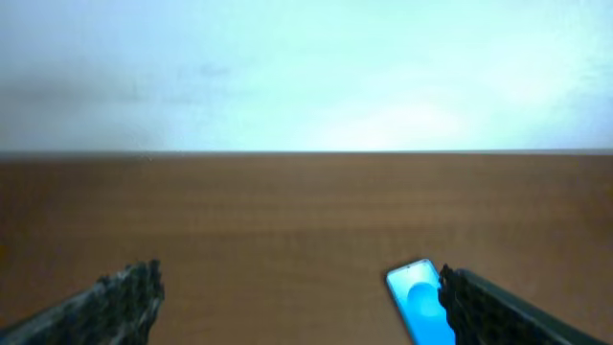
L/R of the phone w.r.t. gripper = Right.
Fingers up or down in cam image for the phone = Down.
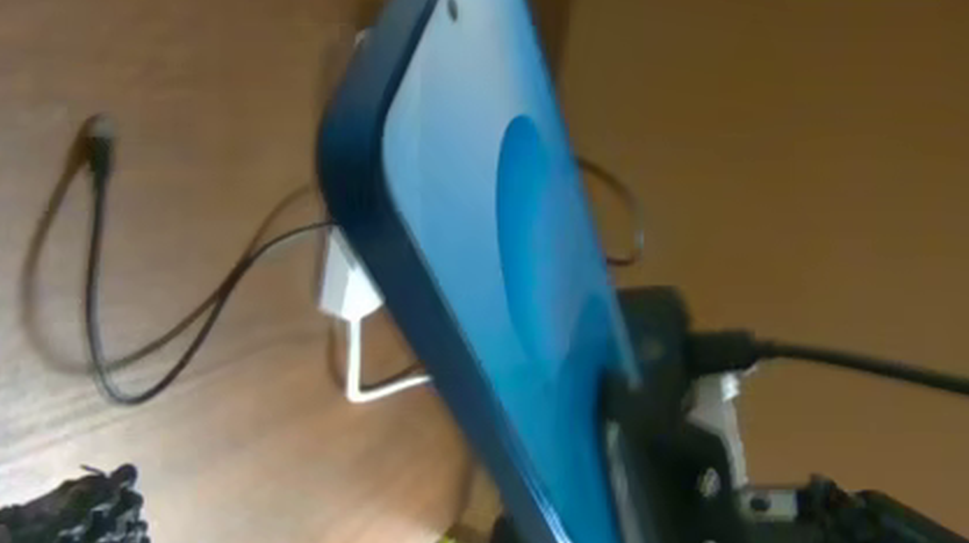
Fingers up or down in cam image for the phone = Up.
